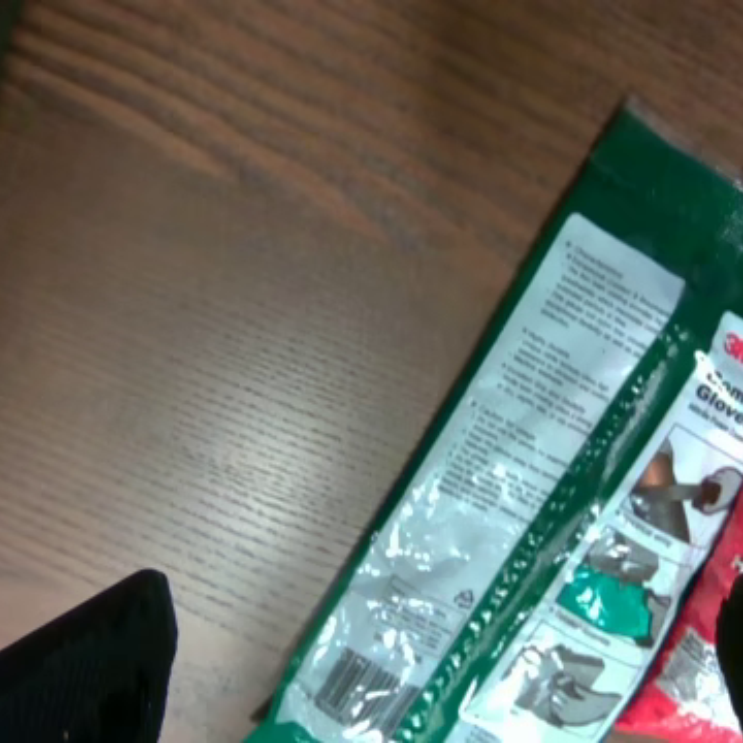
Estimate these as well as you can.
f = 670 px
The vertical direction in the picture that takes the barcode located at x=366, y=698 to the packet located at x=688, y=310 is up.
For the packet to line up with the gripper, a person would need to move it in this view to the left.
In the image, the barcode is, relative to the packet, on the left.
